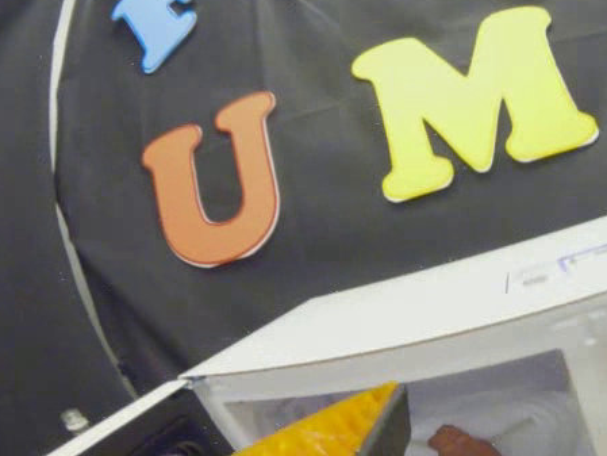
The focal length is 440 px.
the camera and point (260, 72) more than 40 centimetres apart? Reply YES or NO. -> YES.
what depth is point (264, 60) at -> Approximately 73.3 centimetres.
Tell me how far into the scene point (142, 298) sits, measured from the camera. -> Approximately 81.7 centimetres.
What's the camera's distance to point (335, 435)? -> Approximately 11.8 centimetres.
Which lies at a shorter distance from the camera: point (568, 222) or point (177, 81)? -> Point (568, 222).
